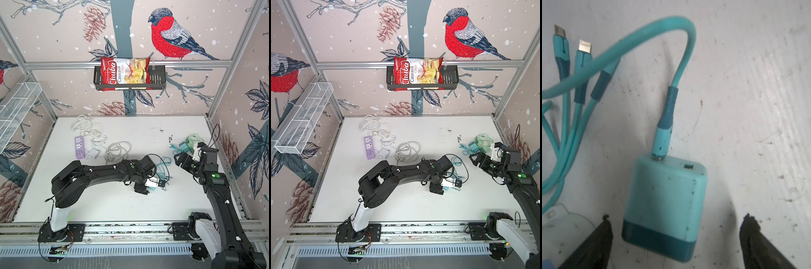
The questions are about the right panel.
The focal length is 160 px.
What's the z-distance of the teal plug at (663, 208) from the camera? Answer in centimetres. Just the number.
8.6
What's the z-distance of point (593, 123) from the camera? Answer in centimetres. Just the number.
11.7
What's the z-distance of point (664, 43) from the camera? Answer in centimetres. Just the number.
10.3
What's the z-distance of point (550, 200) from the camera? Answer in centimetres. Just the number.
12.4
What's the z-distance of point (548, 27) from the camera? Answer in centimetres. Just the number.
11.7
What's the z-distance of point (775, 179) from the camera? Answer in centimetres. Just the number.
9.8
